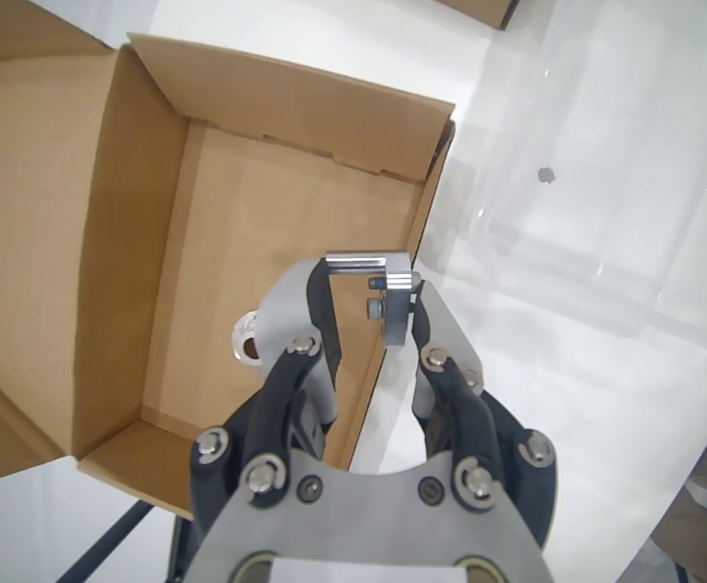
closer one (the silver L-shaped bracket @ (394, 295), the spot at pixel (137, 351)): the silver L-shaped bracket @ (394, 295)
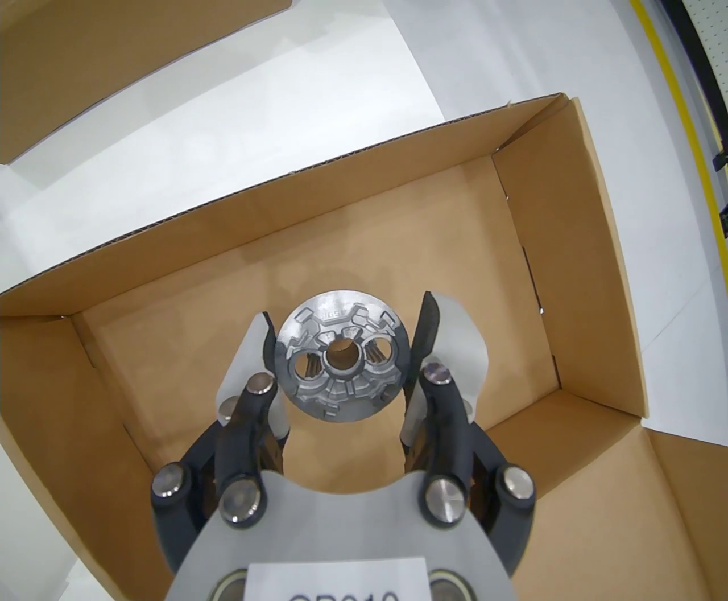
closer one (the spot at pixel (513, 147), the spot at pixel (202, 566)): the spot at pixel (202, 566)
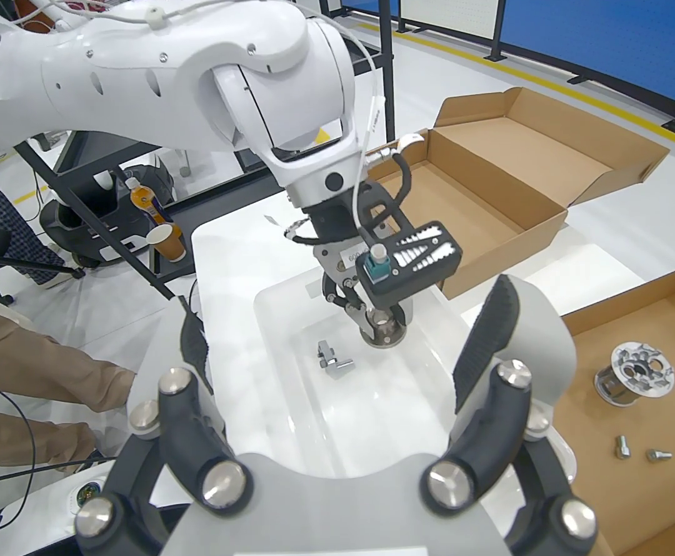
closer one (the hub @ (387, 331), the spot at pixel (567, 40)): the hub @ (387, 331)
